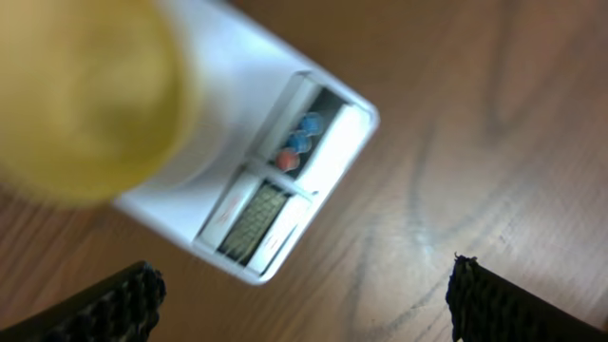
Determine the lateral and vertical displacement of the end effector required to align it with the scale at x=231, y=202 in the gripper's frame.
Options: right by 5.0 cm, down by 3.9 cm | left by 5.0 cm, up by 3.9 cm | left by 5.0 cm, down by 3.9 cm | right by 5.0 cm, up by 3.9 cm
left by 5.0 cm, down by 3.9 cm

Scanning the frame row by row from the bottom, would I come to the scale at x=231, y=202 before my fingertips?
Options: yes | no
no

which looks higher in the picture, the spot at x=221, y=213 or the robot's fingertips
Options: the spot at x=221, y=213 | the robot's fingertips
the spot at x=221, y=213

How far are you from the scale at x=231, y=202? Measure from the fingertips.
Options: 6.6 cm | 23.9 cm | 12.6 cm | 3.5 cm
12.6 cm

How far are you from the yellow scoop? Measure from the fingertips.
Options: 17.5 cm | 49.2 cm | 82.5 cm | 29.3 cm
17.5 cm

